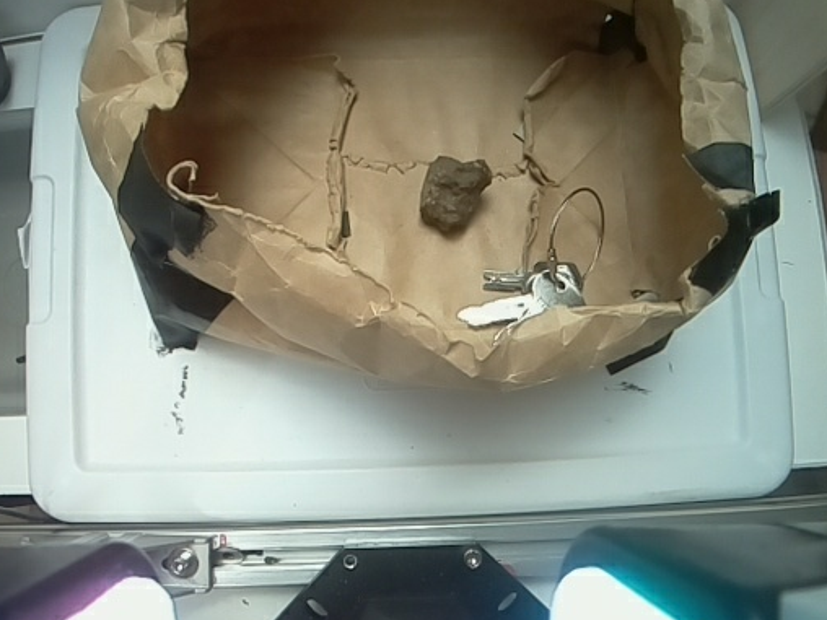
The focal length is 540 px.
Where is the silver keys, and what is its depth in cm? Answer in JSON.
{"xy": [529, 298], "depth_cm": 28.2}
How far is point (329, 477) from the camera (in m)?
0.283
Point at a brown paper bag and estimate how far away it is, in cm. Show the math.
Position in the image: (337, 324)
Opposite edges: (108, 189), (754, 189)
Span in the image = 754 − 108 = 646 px
Actual span ≈ 22.2 cm
Depth = focal length × actual span / span in the image = 540 × 22.2 / 646 = 18.6 cm
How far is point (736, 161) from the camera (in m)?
0.176
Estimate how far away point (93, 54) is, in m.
0.192
